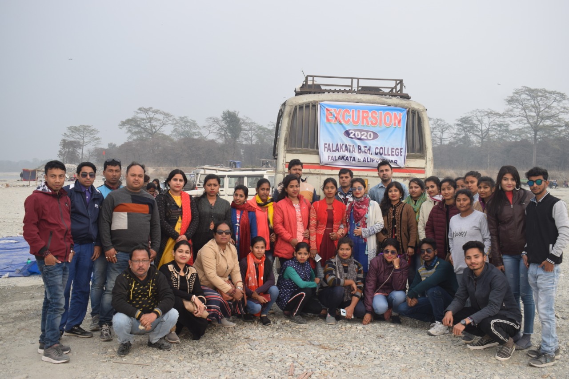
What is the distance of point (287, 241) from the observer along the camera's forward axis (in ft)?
18.0

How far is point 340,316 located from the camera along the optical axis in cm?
523

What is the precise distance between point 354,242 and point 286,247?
0.90 metres

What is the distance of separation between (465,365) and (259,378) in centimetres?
191

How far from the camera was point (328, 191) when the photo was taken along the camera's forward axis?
5.50 meters

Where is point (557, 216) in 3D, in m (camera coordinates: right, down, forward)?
(2.51, 0.25, 3.88)

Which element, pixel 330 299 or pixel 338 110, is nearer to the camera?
pixel 330 299

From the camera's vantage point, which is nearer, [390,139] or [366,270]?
[366,270]

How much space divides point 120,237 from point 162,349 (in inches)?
48.6

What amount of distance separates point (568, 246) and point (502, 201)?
9740 millimetres

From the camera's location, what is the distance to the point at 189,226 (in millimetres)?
5082

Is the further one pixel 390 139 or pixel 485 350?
pixel 390 139

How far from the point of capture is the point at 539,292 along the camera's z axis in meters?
3.98

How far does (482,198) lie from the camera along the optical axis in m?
5.02

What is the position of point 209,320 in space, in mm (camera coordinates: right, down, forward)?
(-825, 1444, 4656)

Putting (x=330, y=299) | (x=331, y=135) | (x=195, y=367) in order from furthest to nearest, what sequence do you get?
1. (x=331, y=135)
2. (x=330, y=299)
3. (x=195, y=367)

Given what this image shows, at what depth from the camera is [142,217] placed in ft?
14.9

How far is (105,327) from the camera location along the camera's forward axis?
14.3 ft

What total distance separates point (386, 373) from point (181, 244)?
94.4 inches

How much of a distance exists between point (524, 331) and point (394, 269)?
1462 millimetres

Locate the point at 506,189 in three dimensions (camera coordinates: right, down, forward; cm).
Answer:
(227, 0, 431)

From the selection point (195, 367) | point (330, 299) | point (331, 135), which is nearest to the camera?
point (195, 367)

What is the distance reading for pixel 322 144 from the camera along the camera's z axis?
7555 mm
